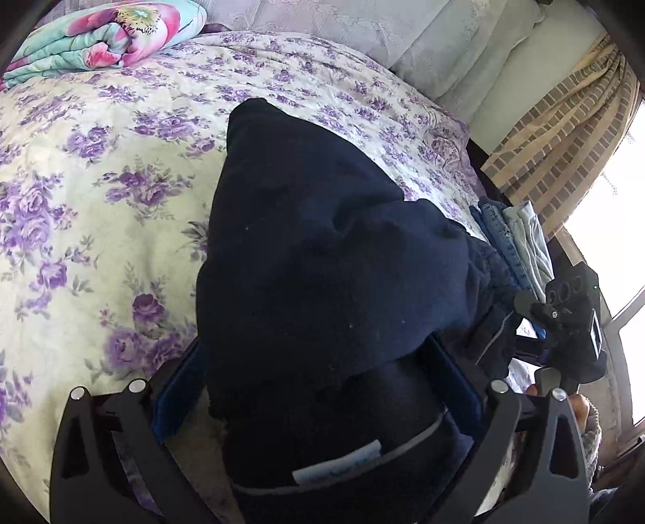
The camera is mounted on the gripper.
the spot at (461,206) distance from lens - 49.6 cm
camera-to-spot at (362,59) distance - 53.7 cm
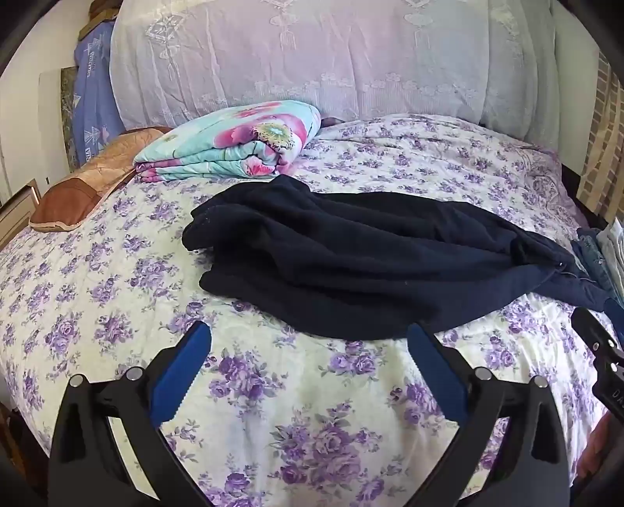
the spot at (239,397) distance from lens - 16.1 cm
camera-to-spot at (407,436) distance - 13.6 cm
